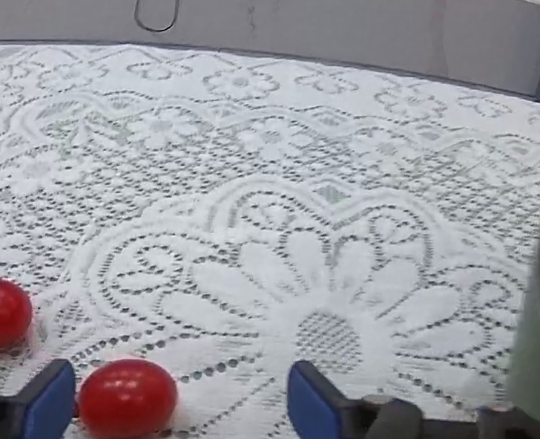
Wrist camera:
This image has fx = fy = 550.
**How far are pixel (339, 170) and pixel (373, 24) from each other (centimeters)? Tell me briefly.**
Between pixel (339, 170) and pixel (373, 24), the distance is 137.8 centimeters.

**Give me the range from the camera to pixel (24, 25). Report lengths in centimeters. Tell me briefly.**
From where the picture was taken, pixel (24, 25) is about 164.6 centimeters away.

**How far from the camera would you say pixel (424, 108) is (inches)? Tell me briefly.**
The range from the camera to pixel (424, 108) is 17.3 inches.

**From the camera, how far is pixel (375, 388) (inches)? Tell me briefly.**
Pixel (375, 388) lies at roughly 8.4 inches from the camera.

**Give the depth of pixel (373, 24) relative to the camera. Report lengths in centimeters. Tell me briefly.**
In this image, the depth of pixel (373, 24) is roughly 157.9 centimeters.

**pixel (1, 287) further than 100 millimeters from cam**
Yes.

